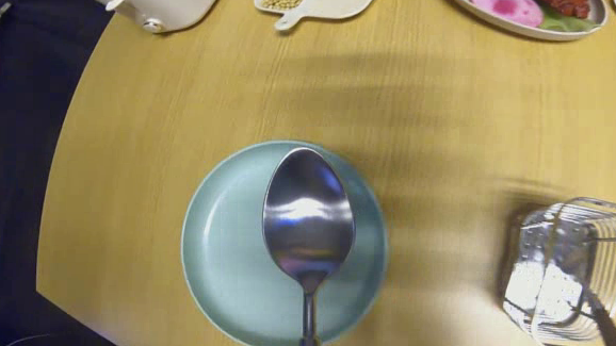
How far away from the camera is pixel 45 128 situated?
74.1 centimetres

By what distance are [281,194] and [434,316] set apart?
207 mm

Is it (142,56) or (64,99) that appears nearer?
(142,56)

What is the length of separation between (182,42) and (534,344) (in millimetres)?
590

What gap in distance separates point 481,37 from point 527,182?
0.179 metres

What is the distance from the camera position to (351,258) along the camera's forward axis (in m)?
0.289

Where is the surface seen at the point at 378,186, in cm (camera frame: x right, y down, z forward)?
(6.2, 1.3, 30.4)

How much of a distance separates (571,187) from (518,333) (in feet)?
0.498

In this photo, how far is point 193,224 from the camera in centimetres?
33.5

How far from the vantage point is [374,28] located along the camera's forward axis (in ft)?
1.157

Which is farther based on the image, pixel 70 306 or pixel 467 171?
pixel 70 306

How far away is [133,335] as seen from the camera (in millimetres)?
365

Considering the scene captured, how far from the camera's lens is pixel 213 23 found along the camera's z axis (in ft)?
1.467

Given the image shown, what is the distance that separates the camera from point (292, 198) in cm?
14.0

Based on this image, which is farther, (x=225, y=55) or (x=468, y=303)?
(x=225, y=55)

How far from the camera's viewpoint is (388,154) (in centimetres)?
30.8

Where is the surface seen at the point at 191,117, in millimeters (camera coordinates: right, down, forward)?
(-140, -81, 404)

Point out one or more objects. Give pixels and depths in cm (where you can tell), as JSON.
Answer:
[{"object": "pale blue plate", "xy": [232, 263], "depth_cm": 32.8}, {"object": "metal spoon", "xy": [308, 216], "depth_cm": 13.7}, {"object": "wire cutlery holder", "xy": [578, 272]}, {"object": "round wooden table", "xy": [435, 115], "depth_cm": 30.3}]
